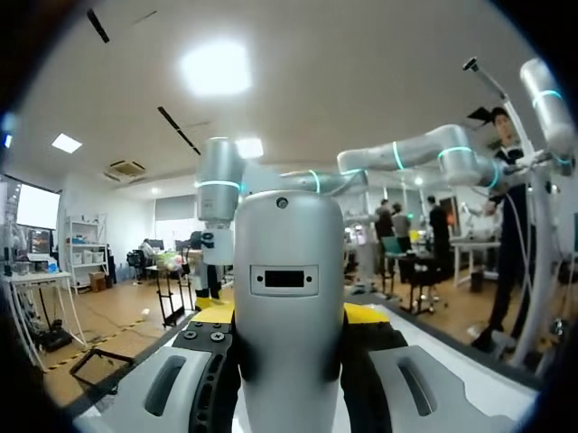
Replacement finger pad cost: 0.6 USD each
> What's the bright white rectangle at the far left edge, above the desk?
It looks like a lit screen or display.
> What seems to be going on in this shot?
A robot arm setup appears to be running or being tested in a lab while people stand around nearby.
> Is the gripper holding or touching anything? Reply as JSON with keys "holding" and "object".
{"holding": false, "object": null}
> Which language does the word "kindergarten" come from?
German
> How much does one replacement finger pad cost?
0.6 USD
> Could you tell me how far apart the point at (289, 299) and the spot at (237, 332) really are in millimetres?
34
